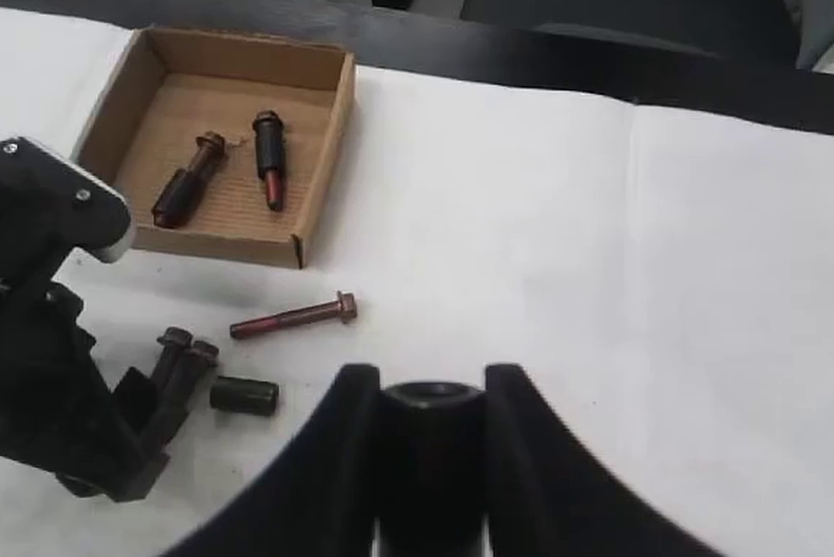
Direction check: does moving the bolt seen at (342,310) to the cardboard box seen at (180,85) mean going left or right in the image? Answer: left
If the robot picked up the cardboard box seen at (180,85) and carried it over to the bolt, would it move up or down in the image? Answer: down
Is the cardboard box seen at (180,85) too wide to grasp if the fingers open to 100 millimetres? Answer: yes
